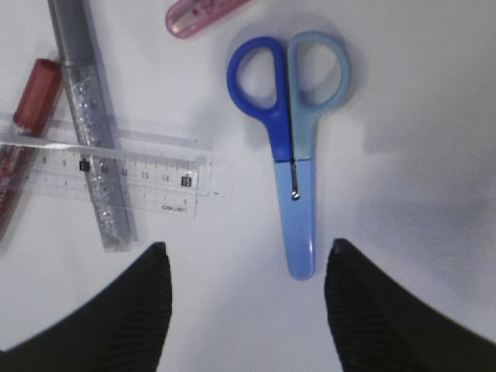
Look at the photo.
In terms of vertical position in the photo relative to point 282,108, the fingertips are further down.
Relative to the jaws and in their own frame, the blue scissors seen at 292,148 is 2.3 cm right, 0.9 cm up and 6.6 cm forward.
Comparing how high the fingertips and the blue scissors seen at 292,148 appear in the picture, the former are lower.
